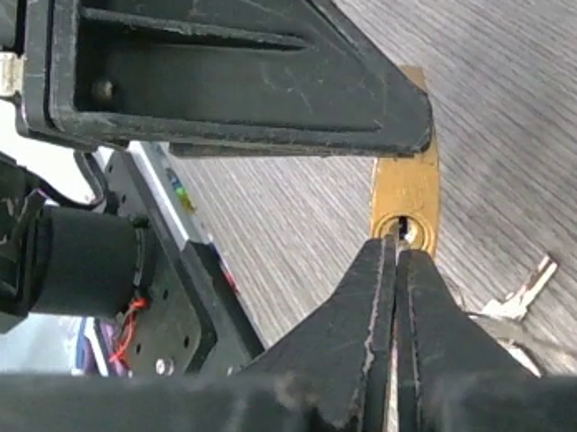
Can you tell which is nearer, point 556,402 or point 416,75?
point 556,402

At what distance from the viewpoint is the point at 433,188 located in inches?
6.94

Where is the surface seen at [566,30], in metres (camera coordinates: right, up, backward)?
(0.096, 0.064, -0.235)

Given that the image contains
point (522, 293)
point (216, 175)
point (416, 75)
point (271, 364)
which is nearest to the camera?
point (271, 364)

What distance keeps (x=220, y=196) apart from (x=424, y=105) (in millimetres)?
263

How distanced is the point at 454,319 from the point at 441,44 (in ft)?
0.69

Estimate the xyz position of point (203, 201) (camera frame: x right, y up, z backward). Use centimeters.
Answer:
(-4.7, 0.9, -43.3)

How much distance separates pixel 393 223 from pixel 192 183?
28.3 centimetres

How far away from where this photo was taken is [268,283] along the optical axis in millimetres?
362

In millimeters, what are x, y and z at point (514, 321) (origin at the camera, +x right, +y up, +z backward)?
(76, -35, -233)

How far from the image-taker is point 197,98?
16.6 centimetres

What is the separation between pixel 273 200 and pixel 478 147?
135 millimetres

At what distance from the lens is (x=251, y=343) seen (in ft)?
1.20

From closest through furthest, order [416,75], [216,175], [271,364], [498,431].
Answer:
1. [498,431]
2. [271,364]
3. [416,75]
4. [216,175]

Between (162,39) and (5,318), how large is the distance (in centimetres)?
28.1

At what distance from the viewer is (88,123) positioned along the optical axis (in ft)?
0.51

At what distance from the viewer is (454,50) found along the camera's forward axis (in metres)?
0.28

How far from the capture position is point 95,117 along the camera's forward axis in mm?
155

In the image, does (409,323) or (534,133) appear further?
(534,133)

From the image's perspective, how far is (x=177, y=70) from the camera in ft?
0.54

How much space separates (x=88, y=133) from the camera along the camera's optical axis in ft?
0.52

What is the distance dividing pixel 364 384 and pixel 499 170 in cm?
18.8
